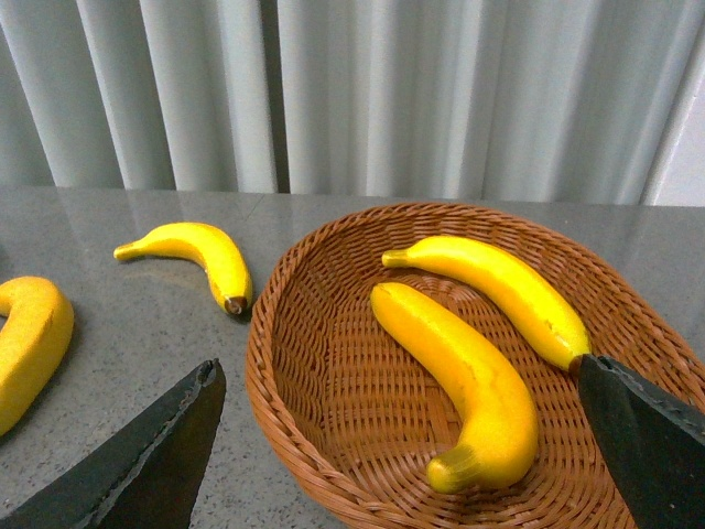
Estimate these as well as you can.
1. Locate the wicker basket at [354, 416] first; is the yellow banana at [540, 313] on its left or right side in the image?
Right.
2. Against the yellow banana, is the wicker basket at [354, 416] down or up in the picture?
Down.
